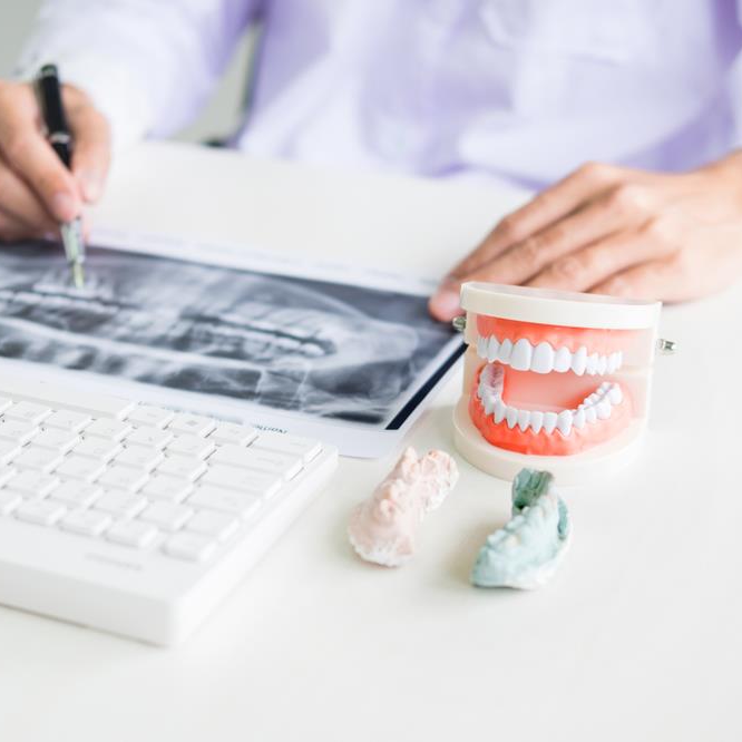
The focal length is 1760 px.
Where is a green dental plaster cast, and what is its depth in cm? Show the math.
Location: (526, 537)
Edge pixels: (503, 586), (553, 477)
Size in the image = sqrt((553 - 503)**2 + (586 - 477)**2) = 120 px
Actual size ~ 4.0 cm
Depth = focal length * actual size / size in the image = 1760 * 4.0 / 120 = 58.7 cm
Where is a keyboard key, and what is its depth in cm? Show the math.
Location: (257, 460)
Edge pixels: (212, 454), (302, 467)
Size in the image = sqrt((302 - 212)**2 + (467 - 454)**2) = 91 px
Actual size ~ 3.2 cm
Depth = focal length * actual size / size in the image = 1760 * 3.2 / 91 = 61.9 cm
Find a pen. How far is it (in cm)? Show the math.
Location: (64, 154)
Edge pixels: (46, 65), (81, 287)
Size in the image = sqrt((81 - 46)**2 + (287 - 65)**2) = 225 px
Actual size ~ 11.9 cm
Depth = focal length * actual size / size in the image = 1760 * 11.9 / 225 = 93.1 cm
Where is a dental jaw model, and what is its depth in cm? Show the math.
Location: (554, 381)
Edge pixels: (456, 408), (654, 352)
Size in the image = sqrt((654 - 456)**2 + (408 - 352)**2) = 206 px
Actual size ~ 7.6 cm
Depth = focal length * actual size / size in the image = 1760 * 7.6 / 206 = 64.9 cm
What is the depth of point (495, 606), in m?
0.58
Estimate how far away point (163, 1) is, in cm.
113.4
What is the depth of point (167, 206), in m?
0.94
